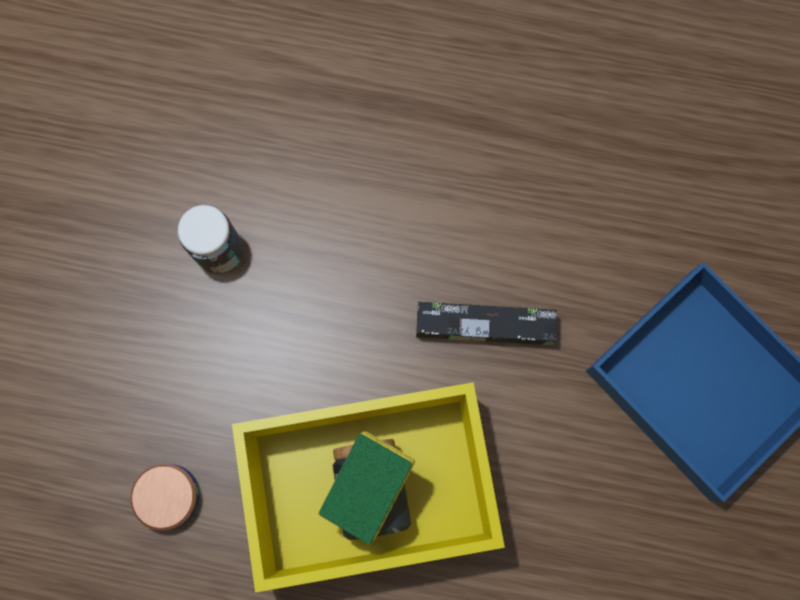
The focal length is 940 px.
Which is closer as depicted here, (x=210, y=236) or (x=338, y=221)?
(x=210, y=236)

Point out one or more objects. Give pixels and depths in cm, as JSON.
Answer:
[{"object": "can", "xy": [165, 497], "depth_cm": 121.3}, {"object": "bin", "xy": [705, 383], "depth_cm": 127.7}]

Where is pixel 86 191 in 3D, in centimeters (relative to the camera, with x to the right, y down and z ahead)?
(-44.3, -15.3, 132.6)

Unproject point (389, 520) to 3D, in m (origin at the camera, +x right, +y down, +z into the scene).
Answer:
(-0.013, 0.272, 1.158)

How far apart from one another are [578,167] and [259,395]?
0.550 meters

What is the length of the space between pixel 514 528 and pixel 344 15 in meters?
0.769

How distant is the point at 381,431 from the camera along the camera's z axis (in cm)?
126.2

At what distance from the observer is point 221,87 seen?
1357mm

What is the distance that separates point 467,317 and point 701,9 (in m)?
0.588

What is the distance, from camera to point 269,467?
1252 millimetres

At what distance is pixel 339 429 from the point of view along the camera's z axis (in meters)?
1.262

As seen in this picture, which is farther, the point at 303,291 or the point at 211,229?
the point at 303,291

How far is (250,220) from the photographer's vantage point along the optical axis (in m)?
1.320

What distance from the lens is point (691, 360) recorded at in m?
1.283

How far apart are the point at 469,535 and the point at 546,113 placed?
602 millimetres

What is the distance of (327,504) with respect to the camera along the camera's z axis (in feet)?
3.733

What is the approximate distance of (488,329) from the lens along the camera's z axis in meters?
1.252

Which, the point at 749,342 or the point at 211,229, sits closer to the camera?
the point at 211,229
